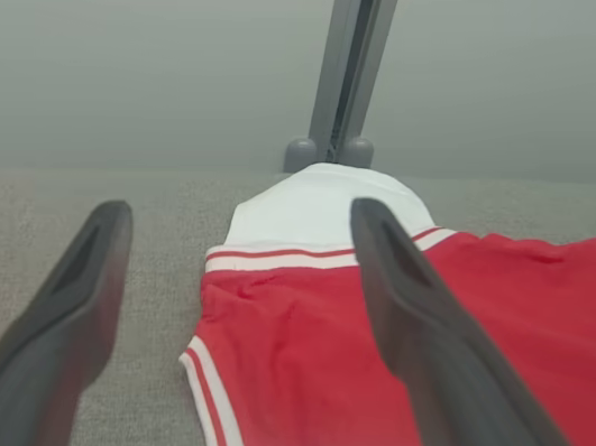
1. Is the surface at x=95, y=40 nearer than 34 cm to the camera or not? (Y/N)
N.
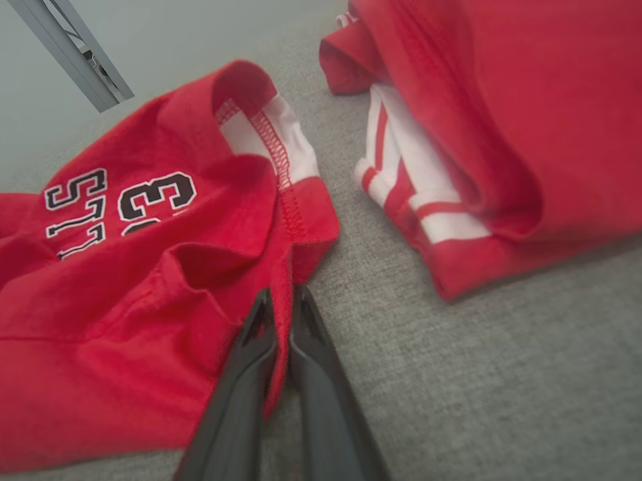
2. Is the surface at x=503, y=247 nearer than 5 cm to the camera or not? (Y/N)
N.
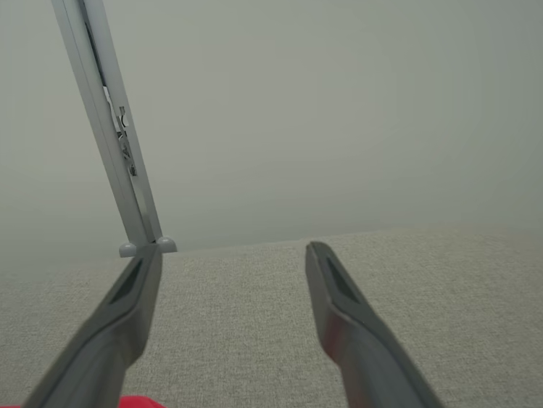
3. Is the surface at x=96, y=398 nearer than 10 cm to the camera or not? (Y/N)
Y.
